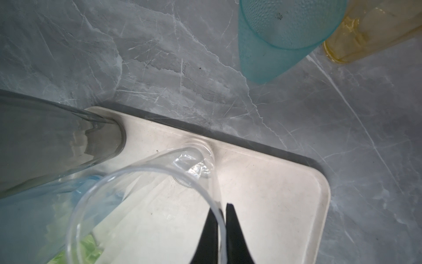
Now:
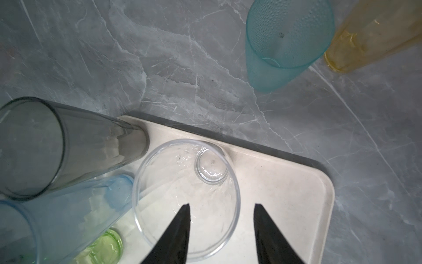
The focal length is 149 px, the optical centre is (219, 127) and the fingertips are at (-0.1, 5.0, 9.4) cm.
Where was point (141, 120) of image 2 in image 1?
[115, 112]
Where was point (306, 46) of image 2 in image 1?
[309, 27]
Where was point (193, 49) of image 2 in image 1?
[177, 31]
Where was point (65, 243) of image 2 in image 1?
out of view
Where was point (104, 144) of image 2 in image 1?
[68, 141]
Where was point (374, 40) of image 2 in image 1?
[377, 28]
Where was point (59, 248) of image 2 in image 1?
out of view
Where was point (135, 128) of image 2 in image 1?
[108, 122]
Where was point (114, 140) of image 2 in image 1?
[81, 135]
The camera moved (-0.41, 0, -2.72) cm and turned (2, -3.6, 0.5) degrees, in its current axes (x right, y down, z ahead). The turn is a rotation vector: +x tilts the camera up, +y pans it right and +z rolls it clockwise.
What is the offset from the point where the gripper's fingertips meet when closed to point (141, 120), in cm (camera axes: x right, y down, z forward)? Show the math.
Same point in image 1: (115, 112)
Lens distortion: small
Without the rotation = (115, 112) rotated by (-2, 3.6, -0.5) degrees = (129, 119)
Parallax in x = 129 − 141 = -12 px
Pixels from centre = 129 − 219 = -90 px
Depth = (focal length × move right − pixels from centre × move ahead) ÷ parallax = (149 × (-0.41) − (-90) × (-2.72)) ÷ (-12) = (-61.09 − 244.8) ÷ (-12) = -305.89 ÷ (-12) = 25.5 cm
Right of the camera ≈ -13.6 cm
Down from the camera ≈ -1.2 cm
From the fingertips = (right, down, depth) − fingertips = (-13.6, -1.2, 25.5) − (-0.1, 5.0, 9.4) = (-13.5, -6.2, 16.1) cm
Between the fingers? no
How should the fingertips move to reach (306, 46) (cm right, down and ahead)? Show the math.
Same point in image 1: (309, 27)
Lens distortion: small
Without the rotation = (309, 27) rotated by (-2, 3.6, -0.5) degrees = (319, 30)
Parallax in y = 30 − 46 = -16 px
Pixels from centre = 30 − 127 = -97 px
Depth = (focal length × move down − pixels from centre × move ahead) ÷ parallax = (149 × 0 − (-97) × (-2.72)) ÷ (-16) = (0 − 263.84) ÷ (-16) = -263.84 ÷ (-16) = 16.5 cm
Right of the camera ≈ 9.6 cm
Down from the camera ≈ -8.4 cm
From the fingertips = (right, down, depth) − fingertips = (9.6, -8.4, 16.5) − (-0.1, 5.0, 9.4) = (9.7, -13.4, 7.1) cm
Between the fingers? no
